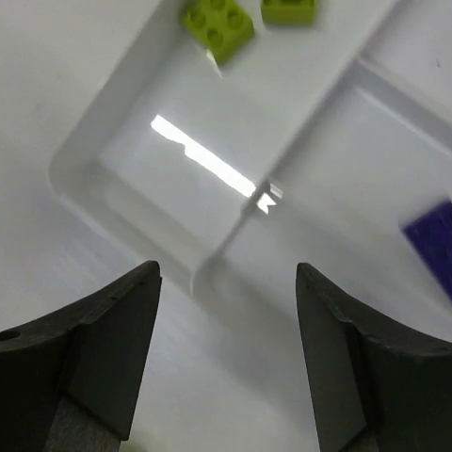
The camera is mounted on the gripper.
The arm's lateral step to align the jaws with the purple brick at (441, 234) is 120 mm right.
Along the tool axis, the yellow-green lego at (218, 24) sits beyond the tool tip by 148 mm.
Ignoring sideways offset, the purple brick at (441, 234) is ahead of the fingertips along the tool axis by 50 mm.
